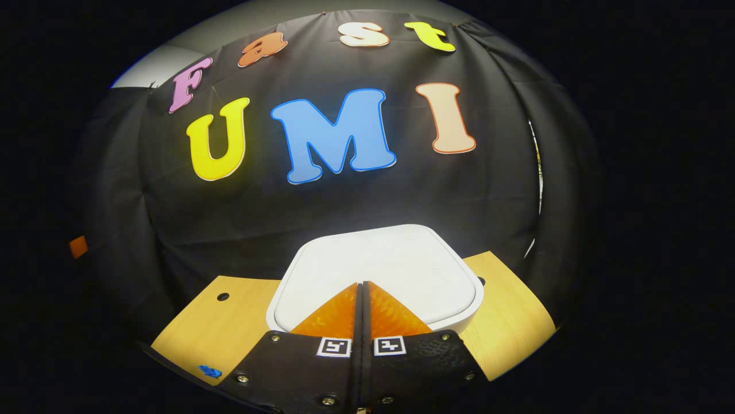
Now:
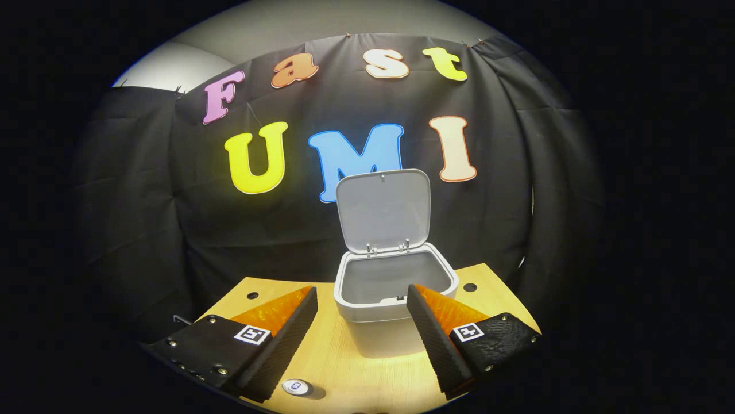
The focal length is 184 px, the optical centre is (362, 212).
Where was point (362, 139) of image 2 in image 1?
[336, 106]
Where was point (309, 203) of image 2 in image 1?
[276, 186]
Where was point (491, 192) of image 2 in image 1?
[494, 168]
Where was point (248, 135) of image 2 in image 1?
[209, 117]
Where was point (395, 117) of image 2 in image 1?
[374, 83]
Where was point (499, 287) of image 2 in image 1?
[510, 278]
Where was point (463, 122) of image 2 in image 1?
[454, 89]
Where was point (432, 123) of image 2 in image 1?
[419, 89]
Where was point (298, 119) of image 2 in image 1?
[262, 94]
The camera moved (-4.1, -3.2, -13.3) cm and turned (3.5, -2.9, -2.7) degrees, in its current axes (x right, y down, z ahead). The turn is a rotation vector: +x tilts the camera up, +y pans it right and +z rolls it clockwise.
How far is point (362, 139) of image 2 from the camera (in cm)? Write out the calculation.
Same point in image 1: (336, 106)
Lens distortion: too large to triangulate
Depth: about 63.0 cm
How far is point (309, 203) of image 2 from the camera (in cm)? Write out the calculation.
Same point in image 1: (276, 186)
Lens distortion: too large to triangulate
Depth: about 68.1 cm
